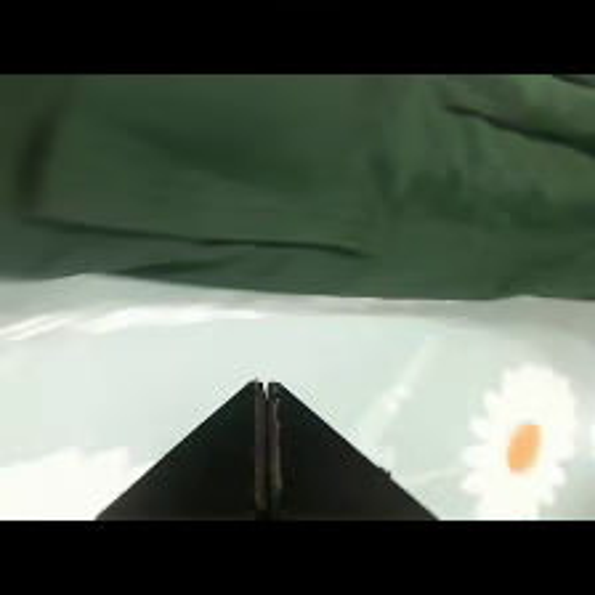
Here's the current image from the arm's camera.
Between the point at (511, 397) and the point at (99, 243), the one that lies farther from the camera is the point at (511, 397).
The depth of the point at (115, 309) is 27.0 cm.
The actual distance between the point at (99, 243) and the point at (59, 160) is close to 3.5 cm.
The real-world distance between the point at (41, 490) and the point at (511, 397) is approximately 29.8 cm.
The scene depth at the point at (373, 336) is 35.0 cm.
The distance between the lens and the point at (41, 490) is 26.2 cm.
